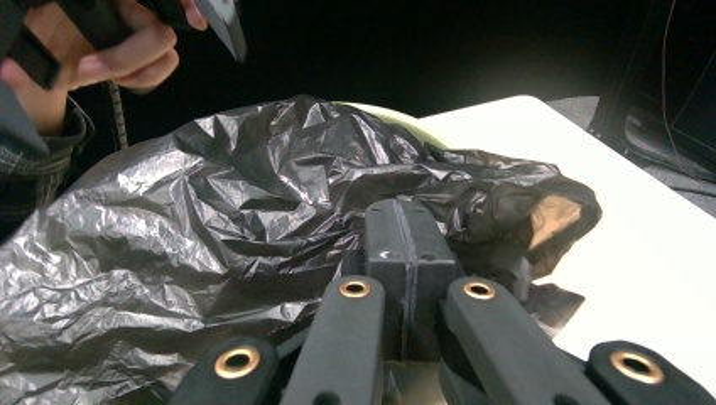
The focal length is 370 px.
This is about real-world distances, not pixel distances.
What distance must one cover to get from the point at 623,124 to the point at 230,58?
1.504 m

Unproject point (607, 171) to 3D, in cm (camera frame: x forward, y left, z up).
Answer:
(45.3, -31.0, 3.9)

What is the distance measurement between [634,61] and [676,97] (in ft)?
0.645

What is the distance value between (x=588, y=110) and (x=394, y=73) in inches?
36.07

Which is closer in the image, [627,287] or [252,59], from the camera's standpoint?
[627,287]

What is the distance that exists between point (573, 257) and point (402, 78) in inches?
38.65

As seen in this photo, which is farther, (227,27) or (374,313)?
(227,27)

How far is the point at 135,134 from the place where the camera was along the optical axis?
44.25 inches

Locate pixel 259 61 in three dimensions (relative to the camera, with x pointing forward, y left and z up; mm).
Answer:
(1075, 288, 414)

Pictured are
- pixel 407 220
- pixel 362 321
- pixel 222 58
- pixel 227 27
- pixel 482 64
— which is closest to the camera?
pixel 362 321

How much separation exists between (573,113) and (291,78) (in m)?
1.186

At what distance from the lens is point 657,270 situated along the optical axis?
1.125ft

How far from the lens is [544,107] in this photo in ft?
1.911

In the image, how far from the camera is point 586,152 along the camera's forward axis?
1.587ft

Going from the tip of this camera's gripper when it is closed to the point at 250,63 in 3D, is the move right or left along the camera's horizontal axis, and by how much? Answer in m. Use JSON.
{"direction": "left", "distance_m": 0.321}

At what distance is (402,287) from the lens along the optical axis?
82 millimetres

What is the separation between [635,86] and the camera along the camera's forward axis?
54.28 inches

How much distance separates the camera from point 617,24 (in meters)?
1.347

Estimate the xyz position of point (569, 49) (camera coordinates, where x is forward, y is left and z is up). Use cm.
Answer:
(135.9, -79.2, 57.0)

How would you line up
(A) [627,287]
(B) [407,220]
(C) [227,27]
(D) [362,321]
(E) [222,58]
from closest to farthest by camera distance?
(D) [362,321], (B) [407,220], (C) [227,27], (A) [627,287], (E) [222,58]

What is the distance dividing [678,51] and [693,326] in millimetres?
1386

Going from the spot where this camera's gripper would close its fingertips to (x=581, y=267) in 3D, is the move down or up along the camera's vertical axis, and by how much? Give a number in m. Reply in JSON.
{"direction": "down", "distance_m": 0.057}

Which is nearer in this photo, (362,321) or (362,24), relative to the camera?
(362,321)

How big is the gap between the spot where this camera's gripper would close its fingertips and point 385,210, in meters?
0.005

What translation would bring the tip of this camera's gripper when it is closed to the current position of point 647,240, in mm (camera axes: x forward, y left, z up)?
(256, -285, -32)

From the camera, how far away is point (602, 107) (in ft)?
4.828

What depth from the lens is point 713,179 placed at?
4.377 ft
